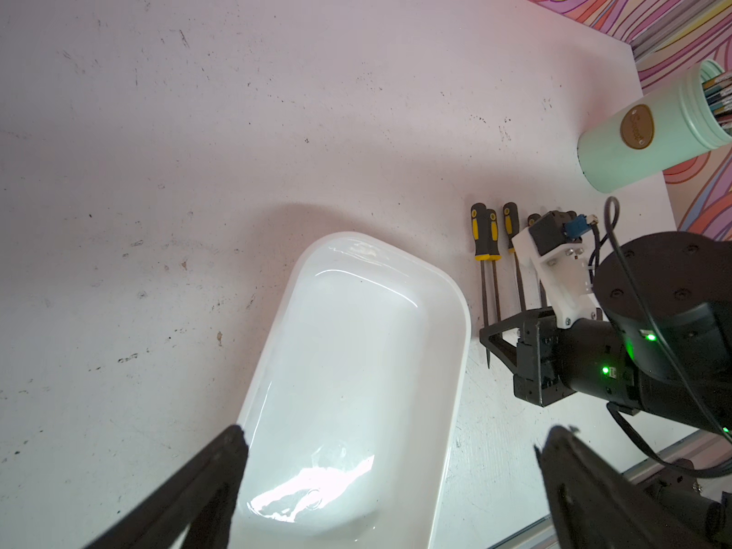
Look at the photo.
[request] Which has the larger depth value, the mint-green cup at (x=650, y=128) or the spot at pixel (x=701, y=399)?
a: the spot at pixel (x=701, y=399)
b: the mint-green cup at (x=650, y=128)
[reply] b
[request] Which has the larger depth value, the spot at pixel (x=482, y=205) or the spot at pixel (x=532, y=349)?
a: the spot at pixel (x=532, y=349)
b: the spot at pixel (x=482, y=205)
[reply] b
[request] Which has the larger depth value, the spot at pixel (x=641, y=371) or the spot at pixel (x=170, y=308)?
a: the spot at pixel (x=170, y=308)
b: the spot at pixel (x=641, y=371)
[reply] a
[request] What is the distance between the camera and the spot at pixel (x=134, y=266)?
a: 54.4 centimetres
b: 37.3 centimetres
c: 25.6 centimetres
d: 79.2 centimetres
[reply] c
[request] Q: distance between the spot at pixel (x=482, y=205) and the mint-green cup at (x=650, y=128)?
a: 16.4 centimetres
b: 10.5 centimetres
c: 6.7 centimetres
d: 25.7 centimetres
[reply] d
